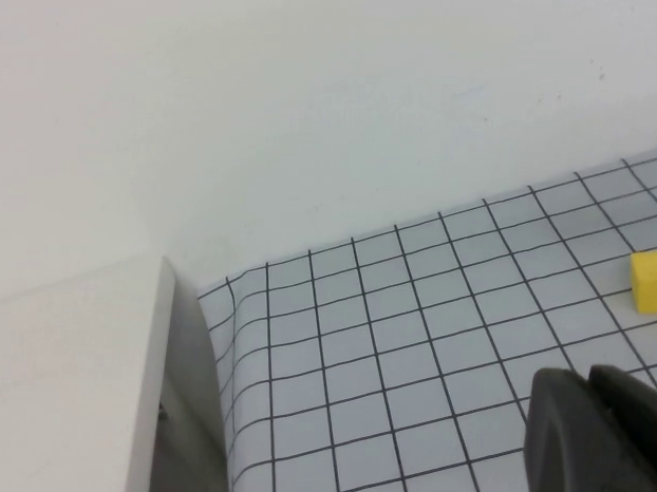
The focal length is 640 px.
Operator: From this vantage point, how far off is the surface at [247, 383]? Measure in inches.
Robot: The depth is 24.7 in.
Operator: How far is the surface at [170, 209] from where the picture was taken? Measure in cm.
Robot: It's about 72.6 cm away.
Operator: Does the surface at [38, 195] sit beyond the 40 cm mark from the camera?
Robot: yes
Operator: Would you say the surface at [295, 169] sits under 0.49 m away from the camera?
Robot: no
